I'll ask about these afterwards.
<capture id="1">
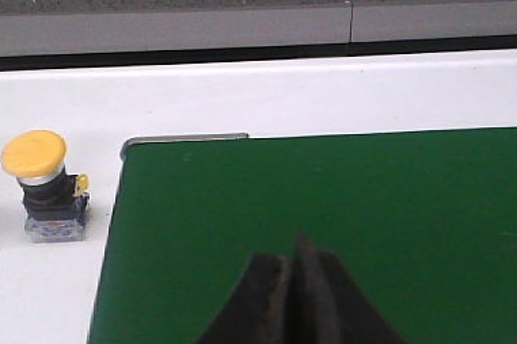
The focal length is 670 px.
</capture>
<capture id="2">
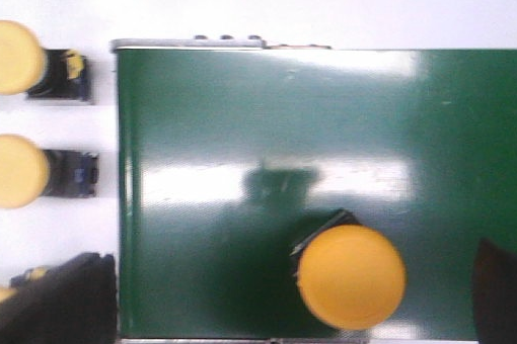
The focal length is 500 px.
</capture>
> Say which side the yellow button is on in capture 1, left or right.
Left
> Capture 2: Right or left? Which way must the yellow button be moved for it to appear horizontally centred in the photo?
Left
